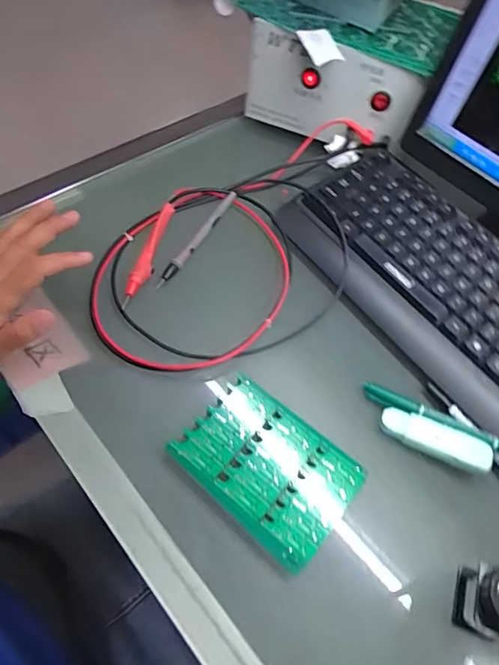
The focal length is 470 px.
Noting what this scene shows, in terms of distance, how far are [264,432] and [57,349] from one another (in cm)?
19.5

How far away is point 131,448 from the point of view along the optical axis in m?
0.371

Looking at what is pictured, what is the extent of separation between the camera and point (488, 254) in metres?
0.456

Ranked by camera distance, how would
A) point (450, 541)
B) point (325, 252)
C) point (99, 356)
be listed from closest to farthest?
point (450, 541) < point (99, 356) < point (325, 252)

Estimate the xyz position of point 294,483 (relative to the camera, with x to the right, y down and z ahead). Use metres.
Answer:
(0.034, 0.114, 0.352)

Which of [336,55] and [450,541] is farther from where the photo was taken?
[336,55]

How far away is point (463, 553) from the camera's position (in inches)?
14.37

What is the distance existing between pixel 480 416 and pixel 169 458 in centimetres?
26.2

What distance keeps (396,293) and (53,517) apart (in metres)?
0.454

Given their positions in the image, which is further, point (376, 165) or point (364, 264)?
point (376, 165)

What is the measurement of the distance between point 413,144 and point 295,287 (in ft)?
0.707

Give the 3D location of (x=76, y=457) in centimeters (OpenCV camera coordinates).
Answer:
(-13.3, 9.6, 36.0)

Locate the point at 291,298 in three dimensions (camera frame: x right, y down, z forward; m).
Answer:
(0.041, -0.033, 0.455)

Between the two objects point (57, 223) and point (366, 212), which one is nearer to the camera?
point (57, 223)

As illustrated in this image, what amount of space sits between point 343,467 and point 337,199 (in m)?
0.281

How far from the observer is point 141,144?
0.554 metres

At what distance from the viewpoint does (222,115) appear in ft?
2.003

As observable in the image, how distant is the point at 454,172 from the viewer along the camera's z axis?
0.509 metres

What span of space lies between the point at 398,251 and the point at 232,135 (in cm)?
27.4

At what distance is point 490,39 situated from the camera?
411mm

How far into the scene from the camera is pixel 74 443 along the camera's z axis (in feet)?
1.200

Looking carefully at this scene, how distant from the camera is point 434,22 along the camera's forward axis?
0.539 meters

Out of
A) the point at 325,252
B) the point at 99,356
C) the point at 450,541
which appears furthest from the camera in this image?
the point at 325,252
